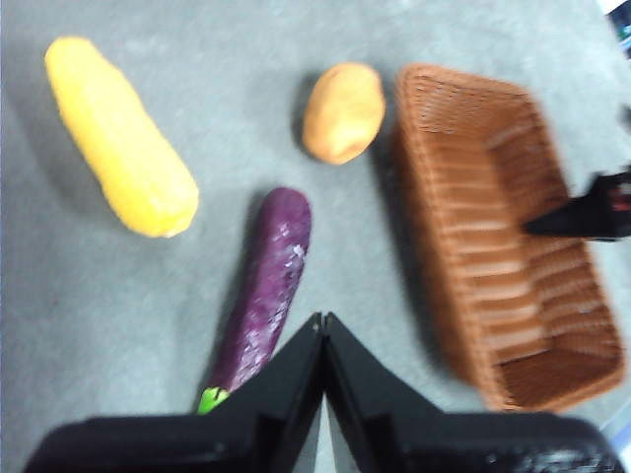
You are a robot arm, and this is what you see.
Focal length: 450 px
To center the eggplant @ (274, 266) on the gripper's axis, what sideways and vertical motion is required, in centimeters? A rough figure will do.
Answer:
It's 3 cm to the left and 4 cm down.
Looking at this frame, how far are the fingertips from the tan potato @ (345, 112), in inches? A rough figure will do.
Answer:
9 in away.
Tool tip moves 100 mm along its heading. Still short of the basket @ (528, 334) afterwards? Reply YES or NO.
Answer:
YES
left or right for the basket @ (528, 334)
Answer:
Right, no doubt.
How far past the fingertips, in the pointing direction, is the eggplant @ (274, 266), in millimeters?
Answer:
140 mm forward.
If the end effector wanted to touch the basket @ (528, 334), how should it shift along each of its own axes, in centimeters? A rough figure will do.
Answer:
Measured from the fingertips in the gripper's own frame, the basket @ (528, 334) lies 19 cm to the right, 15 cm down and 24 cm forward.
